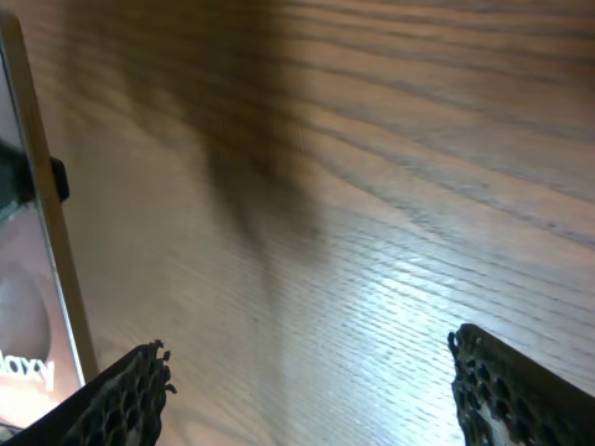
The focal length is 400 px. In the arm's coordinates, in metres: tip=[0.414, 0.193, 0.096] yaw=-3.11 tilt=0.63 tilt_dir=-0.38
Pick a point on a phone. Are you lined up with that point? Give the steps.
Phone: at (8, 285)
Where the gripper would land if lowered straight down: (424, 262)
Offset right in the picture ≈ -0.125 m
Offset up in the picture ≈ -0.003 m
Picture right, in the arm's axes = (cos(yaw), sin(yaw)) = (cos(-3.11), sin(-3.11)) = (-1.000, -0.032)
Picture up, in the arm's axes = (-sin(yaw), cos(yaw)) = (0.032, -1.000)
Move = offset right × picture right + offset up × picture up = -0.125 × (-1.000, -0.032) + (-0.003) × (0.032, -1.000) = (0.125, 0.007) m
New position = tip + move = (0.414, 0.193) + (0.125, 0.007) = (0.539, 0.200) m
Distance to move = √(0.125² + 0.007²) = 0.125 m
Lined up (within 0.02 m)? 0.125 ≥ 0.02, so no
